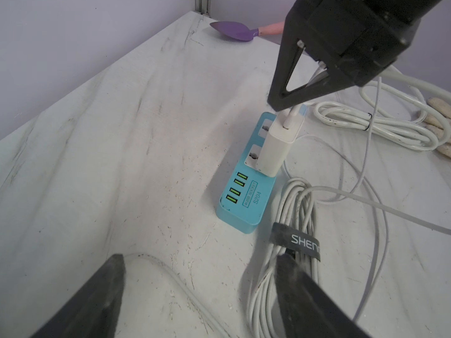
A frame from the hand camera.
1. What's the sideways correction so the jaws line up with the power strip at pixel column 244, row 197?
4.6 cm to the right, more or less.
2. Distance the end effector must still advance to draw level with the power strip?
About 13.0 cm.
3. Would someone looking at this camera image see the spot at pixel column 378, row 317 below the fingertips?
Yes.
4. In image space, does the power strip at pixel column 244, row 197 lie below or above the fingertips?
In the picture, the power strip at pixel column 244, row 197 is above the fingertips.
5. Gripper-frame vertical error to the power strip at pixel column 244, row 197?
Move 7.0 cm down.
